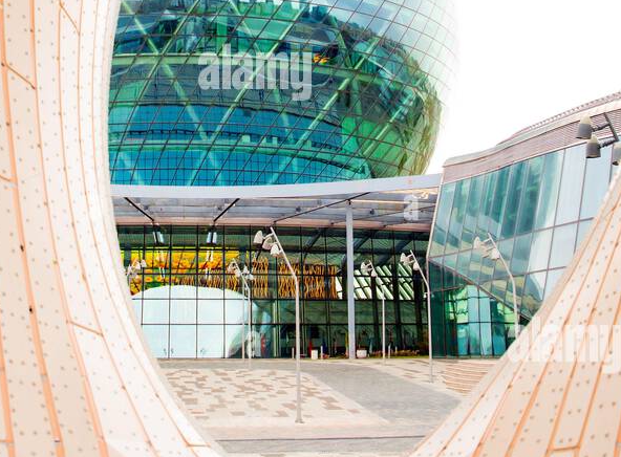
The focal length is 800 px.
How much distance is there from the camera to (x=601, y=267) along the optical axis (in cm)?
423

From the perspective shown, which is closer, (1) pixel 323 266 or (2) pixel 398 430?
(2) pixel 398 430

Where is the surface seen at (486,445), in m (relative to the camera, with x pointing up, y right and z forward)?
(-1.05, 0.86, 4.19)

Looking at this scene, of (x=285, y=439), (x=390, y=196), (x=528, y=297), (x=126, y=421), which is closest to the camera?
(x=126, y=421)

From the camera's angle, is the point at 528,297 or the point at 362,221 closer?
the point at 528,297

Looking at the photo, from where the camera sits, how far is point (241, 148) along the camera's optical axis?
94.3 feet

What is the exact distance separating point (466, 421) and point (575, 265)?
1052mm

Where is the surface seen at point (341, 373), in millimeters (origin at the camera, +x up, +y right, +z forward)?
(-3904, 799, 22722)

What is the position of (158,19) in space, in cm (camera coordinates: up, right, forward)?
(755, -548, 2778)

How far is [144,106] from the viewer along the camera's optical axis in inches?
1092

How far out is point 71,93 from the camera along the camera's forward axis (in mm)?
4010

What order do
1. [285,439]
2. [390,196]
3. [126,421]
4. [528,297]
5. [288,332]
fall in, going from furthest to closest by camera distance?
[288,332], [390,196], [528,297], [285,439], [126,421]

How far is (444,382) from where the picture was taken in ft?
66.4

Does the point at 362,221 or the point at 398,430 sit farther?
the point at 362,221

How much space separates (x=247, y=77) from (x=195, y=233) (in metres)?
6.21

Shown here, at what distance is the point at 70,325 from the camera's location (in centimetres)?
372

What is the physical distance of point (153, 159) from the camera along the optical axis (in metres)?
28.3

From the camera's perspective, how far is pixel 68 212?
12.8 ft

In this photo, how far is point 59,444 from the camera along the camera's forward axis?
347 cm

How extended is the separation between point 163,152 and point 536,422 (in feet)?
83.1

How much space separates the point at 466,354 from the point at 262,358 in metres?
7.15

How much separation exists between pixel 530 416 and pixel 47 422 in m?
2.26

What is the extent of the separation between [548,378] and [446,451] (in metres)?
0.69
